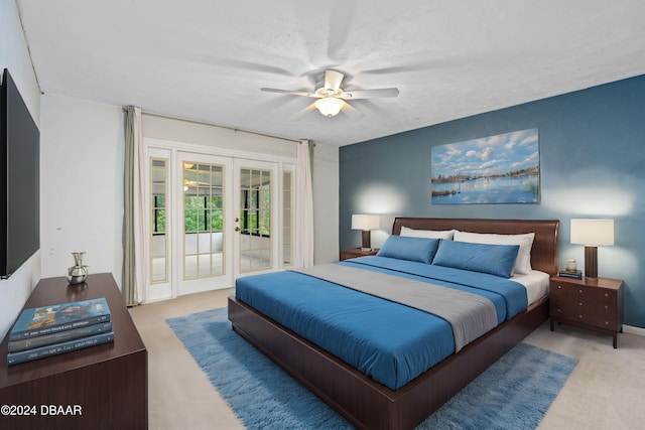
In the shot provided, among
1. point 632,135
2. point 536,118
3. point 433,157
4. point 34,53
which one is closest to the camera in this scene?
point 34,53

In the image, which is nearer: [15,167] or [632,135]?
[15,167]

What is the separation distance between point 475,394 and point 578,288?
1694 mm

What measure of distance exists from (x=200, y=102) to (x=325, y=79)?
5.44 ft

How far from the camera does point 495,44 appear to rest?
92.3 inches

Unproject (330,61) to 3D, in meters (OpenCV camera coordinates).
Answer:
(0.06, -1.29, 2.60)

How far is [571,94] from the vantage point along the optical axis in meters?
3.29

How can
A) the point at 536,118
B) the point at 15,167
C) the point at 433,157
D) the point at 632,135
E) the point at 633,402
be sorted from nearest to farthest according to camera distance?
the point at 15,167 → the point at 633,402 → the point at 632,135 → the point at 536,118 → the point at 433,157

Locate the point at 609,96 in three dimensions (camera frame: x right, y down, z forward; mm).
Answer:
(2845, -1180, 3057)

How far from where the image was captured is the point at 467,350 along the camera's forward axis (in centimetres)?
200

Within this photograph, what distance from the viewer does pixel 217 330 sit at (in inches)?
121

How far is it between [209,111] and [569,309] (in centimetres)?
449

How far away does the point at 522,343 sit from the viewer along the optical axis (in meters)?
2.79

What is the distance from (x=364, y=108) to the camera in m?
3.77

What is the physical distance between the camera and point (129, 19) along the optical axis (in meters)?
2.05

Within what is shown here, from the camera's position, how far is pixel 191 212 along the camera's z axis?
439 centimetres

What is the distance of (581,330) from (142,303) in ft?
16.2

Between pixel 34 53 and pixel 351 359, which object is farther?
pixel 34 53

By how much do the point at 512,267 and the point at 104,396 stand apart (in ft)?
11.0

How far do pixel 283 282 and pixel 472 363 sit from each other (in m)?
1.63

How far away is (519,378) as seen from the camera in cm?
221

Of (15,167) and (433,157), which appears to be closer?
(15,167)

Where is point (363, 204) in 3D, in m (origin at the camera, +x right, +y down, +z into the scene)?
(0.75, -0.19, 5.67)
